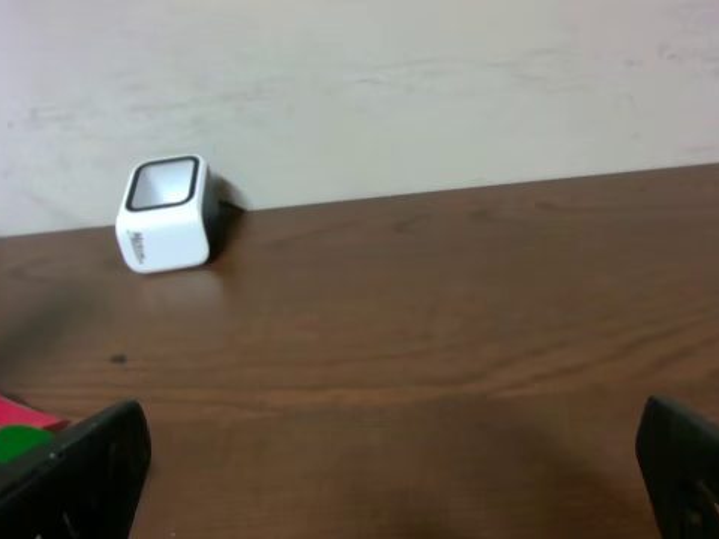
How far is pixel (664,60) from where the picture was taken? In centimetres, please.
50.1 centimetres.
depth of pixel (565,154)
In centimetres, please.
56.4 centimetres.
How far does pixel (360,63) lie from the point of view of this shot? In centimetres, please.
52.2 centimetres.
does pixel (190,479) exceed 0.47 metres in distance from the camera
No.
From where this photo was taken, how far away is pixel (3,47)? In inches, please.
21.1 inches.
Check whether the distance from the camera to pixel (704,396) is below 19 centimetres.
No.
